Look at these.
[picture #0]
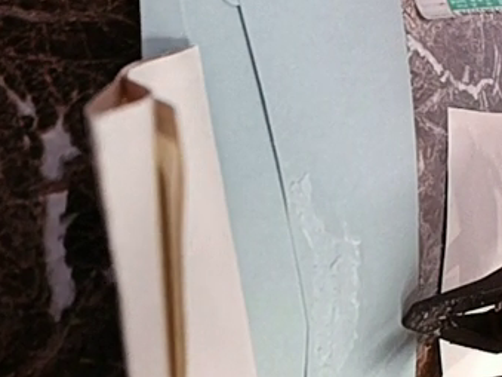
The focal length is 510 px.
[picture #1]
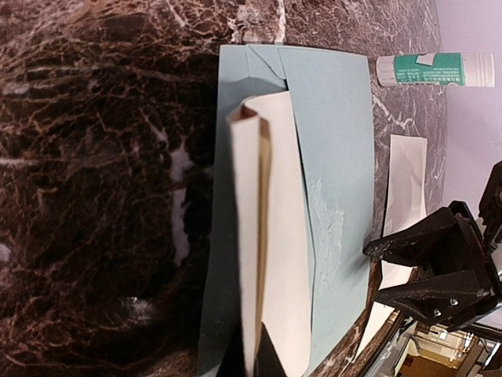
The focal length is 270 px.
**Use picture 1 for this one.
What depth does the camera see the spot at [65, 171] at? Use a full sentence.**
The z-distance from the camera to the spot at [65, 171] is 5.8 centimeters.

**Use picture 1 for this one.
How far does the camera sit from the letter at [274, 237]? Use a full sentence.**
The letter at [274, 237] has a depth from the camera of 10.7 centimeters.

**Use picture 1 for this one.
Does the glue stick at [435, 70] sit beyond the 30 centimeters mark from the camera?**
No

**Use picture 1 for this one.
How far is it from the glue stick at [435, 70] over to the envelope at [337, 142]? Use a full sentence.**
Between the glue stick at [435, 70] and the envelope at [337, 142], the distance is 9.5 centimeters.

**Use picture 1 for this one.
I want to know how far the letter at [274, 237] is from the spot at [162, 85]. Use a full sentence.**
From the letter at [274, 237] to the spot at [162, 85] it is 7.0 centimeters.

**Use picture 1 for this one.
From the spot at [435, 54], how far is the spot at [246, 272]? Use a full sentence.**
The spot at [435, 54] and the spot at [246, 272] sit about 18.4 centimeters from each other.

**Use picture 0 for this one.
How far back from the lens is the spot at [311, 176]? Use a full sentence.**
The camera is separated from the spot at [311, 176] by 15.0 centimeters.

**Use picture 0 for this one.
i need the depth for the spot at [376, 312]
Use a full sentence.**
The distance from the camera to the spot at [376, 312] is 18.9 centimeters.

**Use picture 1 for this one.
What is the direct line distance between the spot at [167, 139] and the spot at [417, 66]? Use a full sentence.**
The straight-line distance between the spot at [167, 139] and the spot at [417, 66] is 17.3 centimeters.

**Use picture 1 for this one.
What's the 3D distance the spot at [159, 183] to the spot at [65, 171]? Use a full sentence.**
The estimated distance from the spot at [65, 171] to the spot at [159, 183] is 2.8 centimeters.

